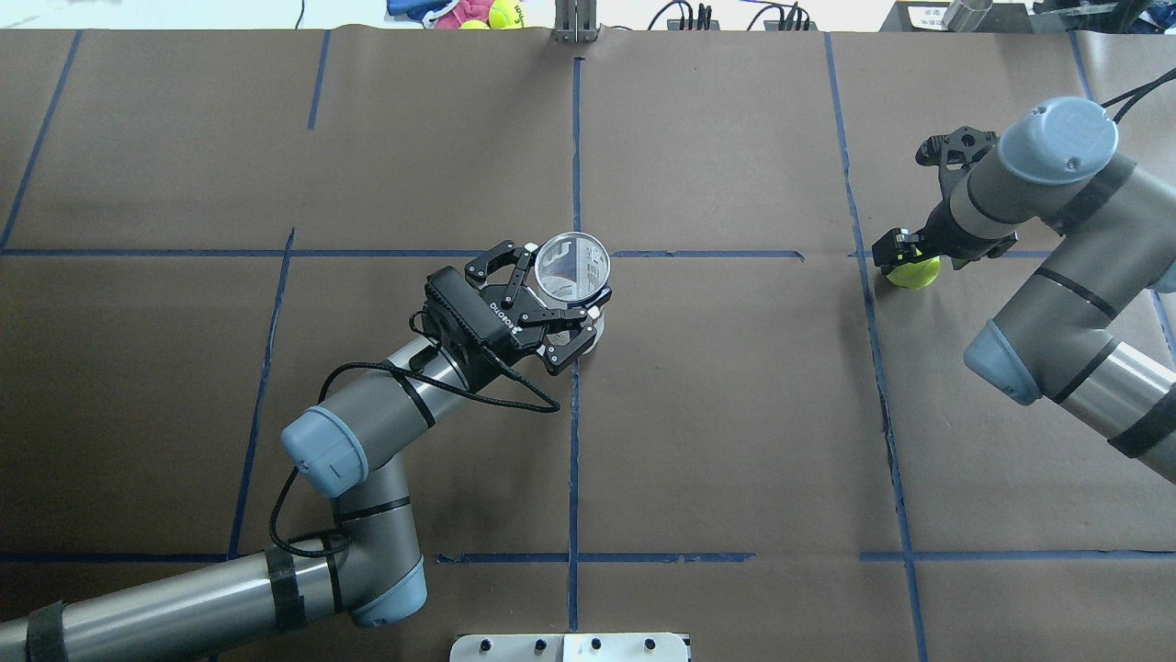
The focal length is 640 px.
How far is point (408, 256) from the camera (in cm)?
89.6
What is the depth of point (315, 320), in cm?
85.8
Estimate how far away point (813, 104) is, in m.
0.989
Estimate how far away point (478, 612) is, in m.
0.734
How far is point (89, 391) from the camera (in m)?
0.821
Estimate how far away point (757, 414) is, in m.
0.819
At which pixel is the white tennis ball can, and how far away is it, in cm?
(571, 267), 74.2 cm
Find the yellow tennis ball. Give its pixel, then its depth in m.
(916, 275), 0.834 m
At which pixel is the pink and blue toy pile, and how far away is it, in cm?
(434, 15), 116.3 cm
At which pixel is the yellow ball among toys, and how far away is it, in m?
(503, 15), 1.113 m
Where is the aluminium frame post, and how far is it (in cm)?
(574, 19), 99.0 cm
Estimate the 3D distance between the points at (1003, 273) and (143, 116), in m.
1.276
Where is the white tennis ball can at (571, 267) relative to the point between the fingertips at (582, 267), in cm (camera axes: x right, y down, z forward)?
-1.5, -0.6, 6.5
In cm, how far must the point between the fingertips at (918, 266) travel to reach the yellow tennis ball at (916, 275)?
2.3
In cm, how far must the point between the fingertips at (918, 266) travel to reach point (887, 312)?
7.0
